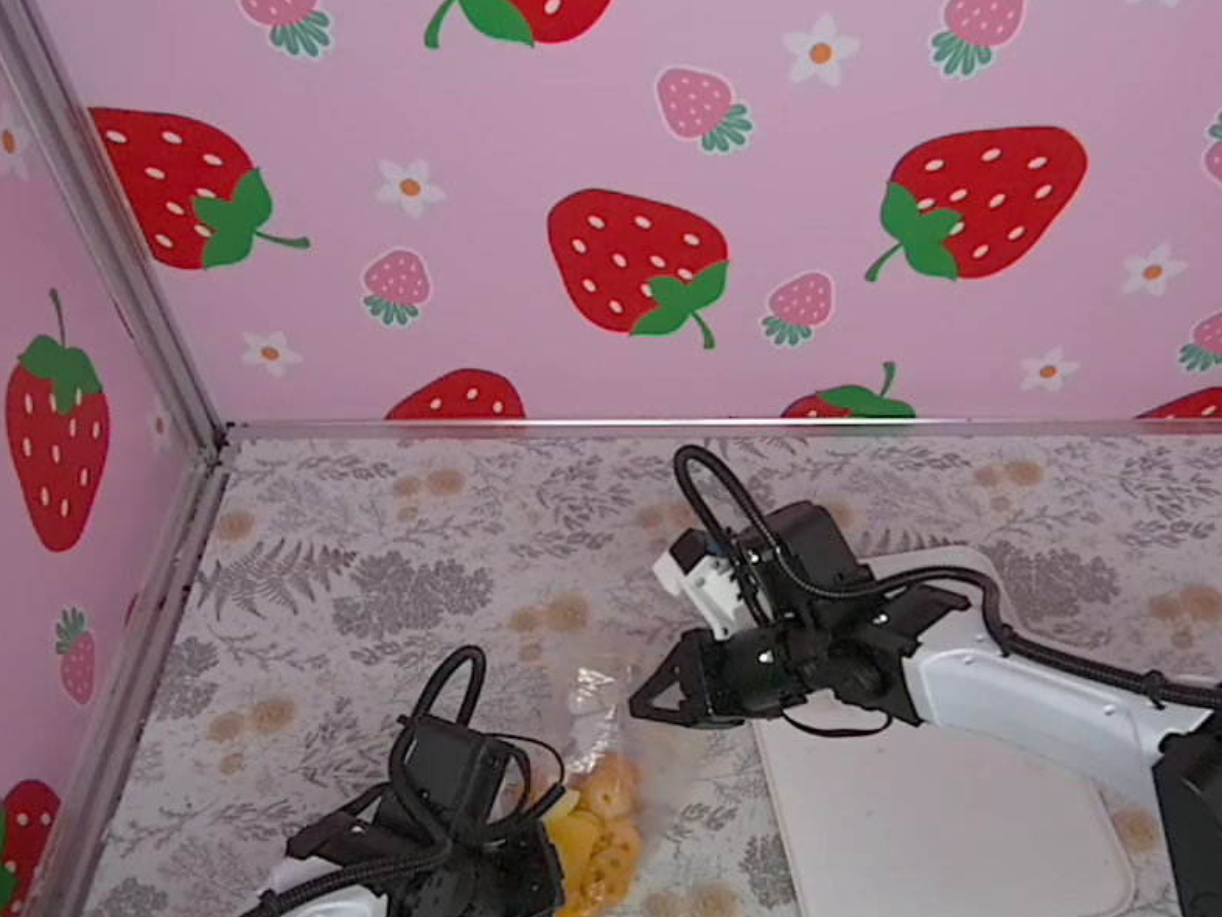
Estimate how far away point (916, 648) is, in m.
0.667
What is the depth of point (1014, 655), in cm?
62.6
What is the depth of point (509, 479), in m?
1.199
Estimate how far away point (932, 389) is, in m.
1.246
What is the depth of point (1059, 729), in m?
0.591
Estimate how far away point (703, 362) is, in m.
1.207
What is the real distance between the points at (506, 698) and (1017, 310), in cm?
64.7
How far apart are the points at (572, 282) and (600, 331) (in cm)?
6.2
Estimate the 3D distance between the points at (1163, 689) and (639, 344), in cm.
75.3
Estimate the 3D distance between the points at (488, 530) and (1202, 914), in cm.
78.6
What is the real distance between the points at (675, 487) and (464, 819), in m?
0.267
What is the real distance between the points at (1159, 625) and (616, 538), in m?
0.532
